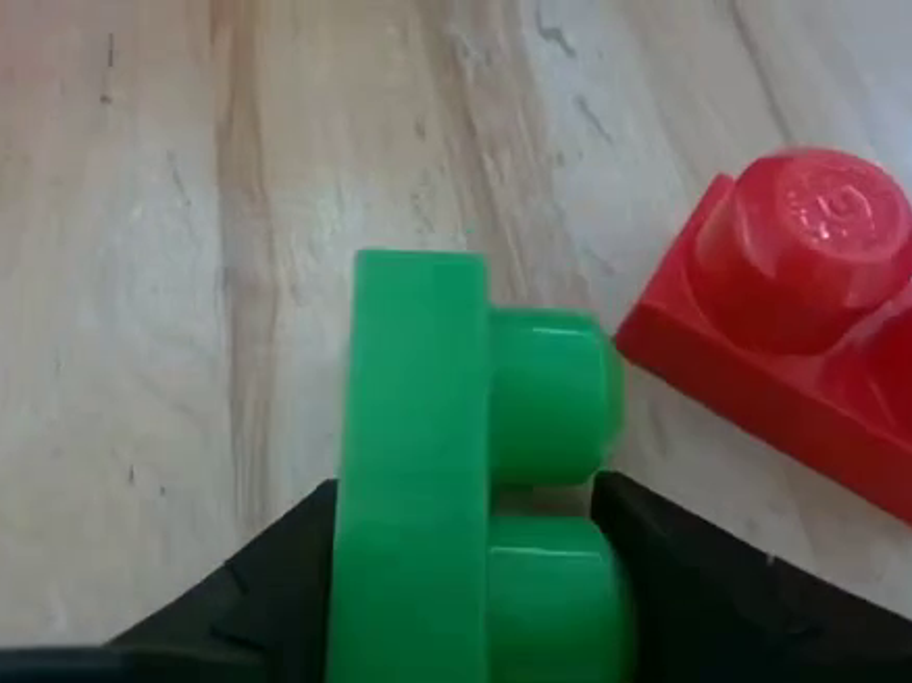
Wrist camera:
The green brick at pixel (473, 502) is located 25 millimetres from the end effector's fingertips.
